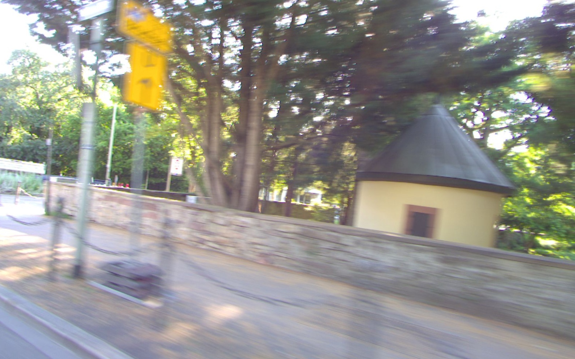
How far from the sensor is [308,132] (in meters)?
8.49

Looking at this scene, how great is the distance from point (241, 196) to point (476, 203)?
19.5ft

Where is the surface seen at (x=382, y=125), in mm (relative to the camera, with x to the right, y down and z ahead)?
(2493, -1356, 9717)

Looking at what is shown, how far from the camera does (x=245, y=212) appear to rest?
8.56 meters

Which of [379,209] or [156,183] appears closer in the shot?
[379,209]

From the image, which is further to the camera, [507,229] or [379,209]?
[507,229]

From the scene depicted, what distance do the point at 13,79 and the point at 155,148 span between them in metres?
14.1

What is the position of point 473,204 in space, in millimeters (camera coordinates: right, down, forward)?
(4676, 616, 9304)

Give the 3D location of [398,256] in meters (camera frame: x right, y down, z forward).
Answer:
(1.67, 1.12, 5.48)

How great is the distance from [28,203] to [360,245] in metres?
17.0

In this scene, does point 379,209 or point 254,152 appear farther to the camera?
point 379,209

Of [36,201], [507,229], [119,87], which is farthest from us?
[507,229]

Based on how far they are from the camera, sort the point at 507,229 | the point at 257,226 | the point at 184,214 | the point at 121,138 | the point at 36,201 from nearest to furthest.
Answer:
the point at 257,226, the point at 184,214, the point at 36,201, the point at 121,138, the point at 507,229

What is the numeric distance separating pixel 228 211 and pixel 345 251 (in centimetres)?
263

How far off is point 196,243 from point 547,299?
6.06 metres

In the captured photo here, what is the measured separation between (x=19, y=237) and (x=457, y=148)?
10447 mm

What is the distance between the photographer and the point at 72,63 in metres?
4.29

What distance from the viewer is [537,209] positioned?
16.8 metres

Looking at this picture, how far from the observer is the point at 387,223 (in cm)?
985

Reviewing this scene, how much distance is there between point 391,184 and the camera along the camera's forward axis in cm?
990

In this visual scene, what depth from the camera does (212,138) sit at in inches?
355

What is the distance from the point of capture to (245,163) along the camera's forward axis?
8864 mm

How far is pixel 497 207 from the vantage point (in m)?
9.67
